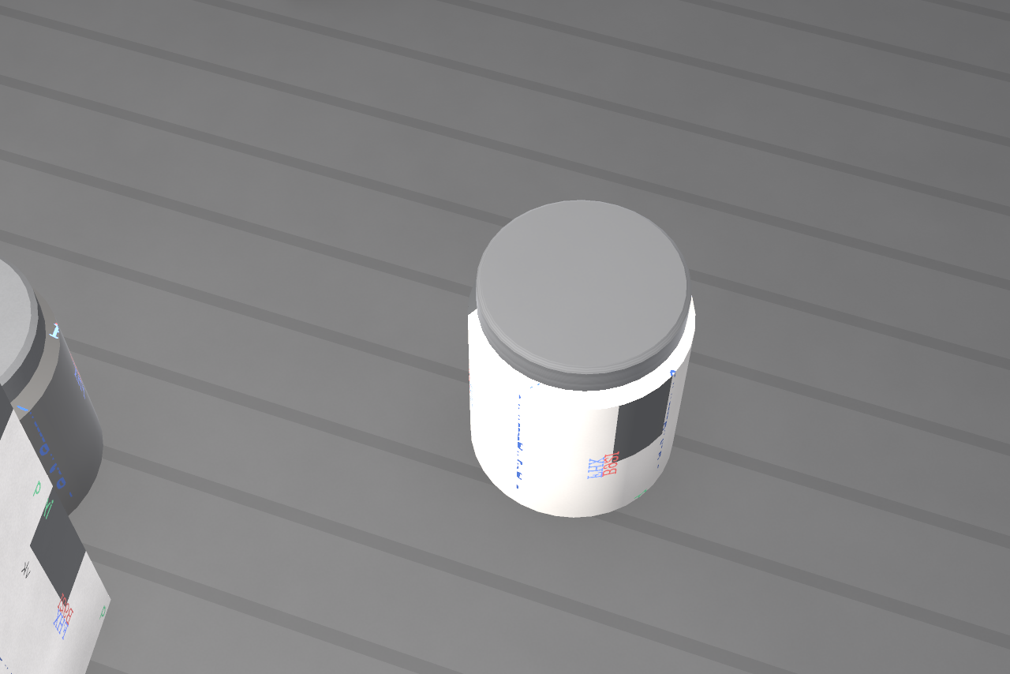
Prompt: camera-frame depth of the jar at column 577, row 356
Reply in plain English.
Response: The jar at column 577, row 356 has a depth from the camera of 0.512 meters.

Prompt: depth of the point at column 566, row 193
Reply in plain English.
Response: The point at column 566, row 193 has a depth from the camera of 0.691 meters.

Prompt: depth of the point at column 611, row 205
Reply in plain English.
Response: The point at column 611, row 205 has a depth from the camera of 0.549 meters.

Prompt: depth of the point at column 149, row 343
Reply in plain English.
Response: The point at column 149, row 343 has a depth from the camera of 0.643 meters.

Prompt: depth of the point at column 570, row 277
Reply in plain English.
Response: The point at column 570, row 277 has a depth from the camera of 0.531 meters.

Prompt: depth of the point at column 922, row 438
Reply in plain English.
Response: The point at column 922, row 438 has a depth from the camera of 0.619 meters.

